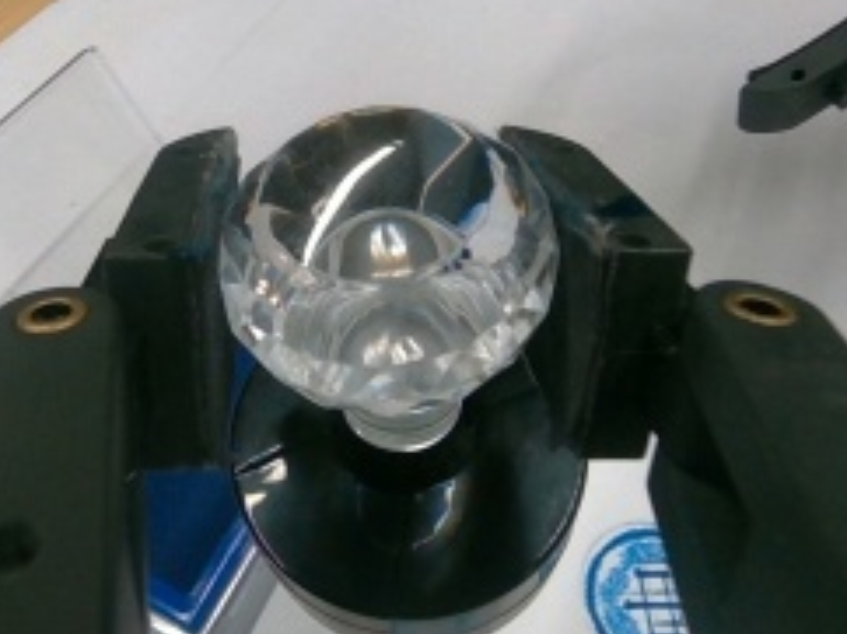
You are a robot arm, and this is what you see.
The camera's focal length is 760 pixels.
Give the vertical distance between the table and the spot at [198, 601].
1.5 cm
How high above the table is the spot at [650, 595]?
0.0 cm
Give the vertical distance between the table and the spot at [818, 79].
11.3 cm
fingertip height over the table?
15.4 cm
